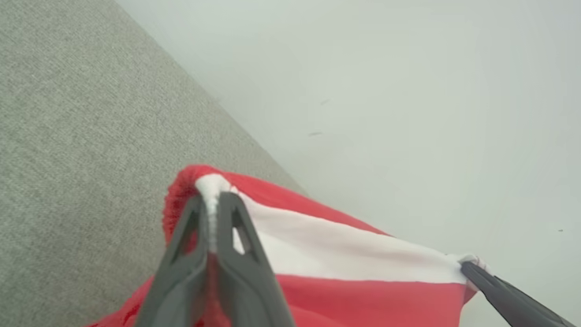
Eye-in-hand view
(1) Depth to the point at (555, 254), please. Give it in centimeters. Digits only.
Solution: 67.5
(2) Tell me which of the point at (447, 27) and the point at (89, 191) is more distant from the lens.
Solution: point at (447, 27)
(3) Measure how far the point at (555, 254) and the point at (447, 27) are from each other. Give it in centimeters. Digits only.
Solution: 43.2
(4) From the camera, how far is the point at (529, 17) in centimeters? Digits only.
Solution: 47.1
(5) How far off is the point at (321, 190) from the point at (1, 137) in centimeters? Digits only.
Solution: 48.9
